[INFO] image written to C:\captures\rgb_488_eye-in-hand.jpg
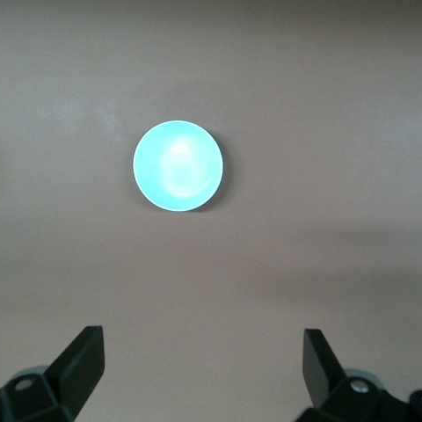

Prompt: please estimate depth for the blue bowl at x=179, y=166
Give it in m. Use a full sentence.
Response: The distance between the lens and the blue bowl at x=179, y=166 is 0.488 m.

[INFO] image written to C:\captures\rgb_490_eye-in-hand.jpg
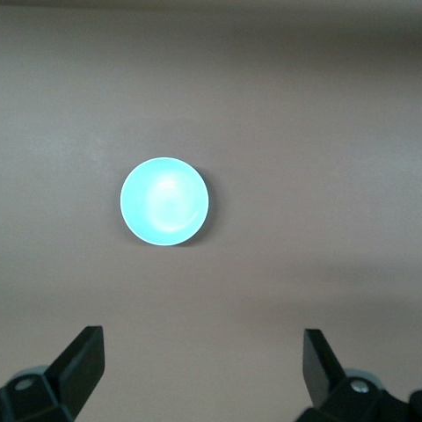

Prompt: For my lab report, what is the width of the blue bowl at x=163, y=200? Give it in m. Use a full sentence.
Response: Width-wise, the blue bowl at x=163, y=200 comes in at 0.124 m.

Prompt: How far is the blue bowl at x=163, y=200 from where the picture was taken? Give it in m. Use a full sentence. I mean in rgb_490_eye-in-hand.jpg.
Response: The depth of the blue bowl at x=163, y=200 is 0.496 m.

